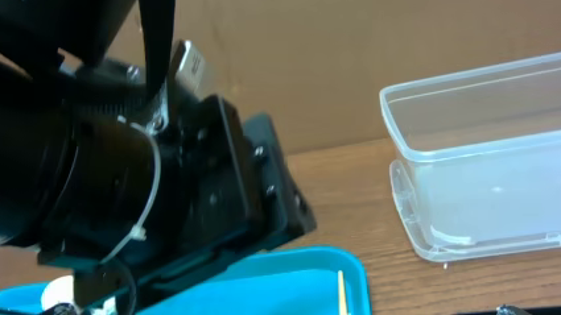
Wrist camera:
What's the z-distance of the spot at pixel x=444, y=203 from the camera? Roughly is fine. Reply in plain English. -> The depth is 34 cm.
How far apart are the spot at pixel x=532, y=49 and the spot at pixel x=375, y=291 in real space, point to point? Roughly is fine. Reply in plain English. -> About 41 cm.
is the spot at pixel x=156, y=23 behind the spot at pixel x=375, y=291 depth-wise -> No
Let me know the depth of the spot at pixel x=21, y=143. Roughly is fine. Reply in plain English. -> Its depth is about 12 cm.
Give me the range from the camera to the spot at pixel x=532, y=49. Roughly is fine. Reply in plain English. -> Estimated at 55 cm.
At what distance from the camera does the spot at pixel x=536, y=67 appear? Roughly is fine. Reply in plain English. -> I'd estimate 45 cm.
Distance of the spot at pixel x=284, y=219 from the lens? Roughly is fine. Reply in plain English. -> Depth: 17 cm.
